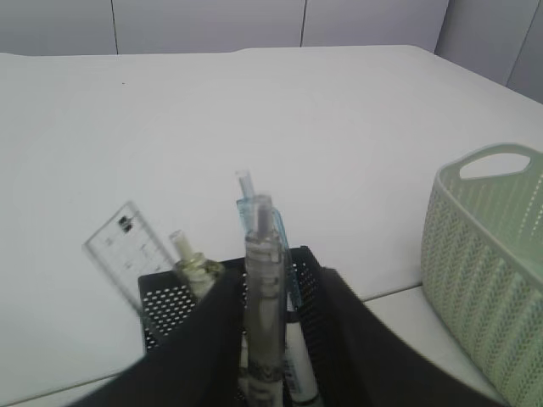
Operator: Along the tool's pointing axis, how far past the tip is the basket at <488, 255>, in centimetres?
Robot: 9.9 centimetres
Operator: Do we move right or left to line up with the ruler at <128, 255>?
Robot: left
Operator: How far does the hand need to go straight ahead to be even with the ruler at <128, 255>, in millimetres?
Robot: 17 millimetres
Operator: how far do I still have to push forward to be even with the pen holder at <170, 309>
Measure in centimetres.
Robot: 2.6 centimetres
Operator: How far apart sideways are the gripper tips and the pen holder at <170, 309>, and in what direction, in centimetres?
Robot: left: 3.9 centimetres
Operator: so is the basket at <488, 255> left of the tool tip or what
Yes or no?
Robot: no
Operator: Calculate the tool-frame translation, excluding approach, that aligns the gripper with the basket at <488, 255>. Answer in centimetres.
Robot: right: 11.4 centimetres; down: 4.2 centimetres
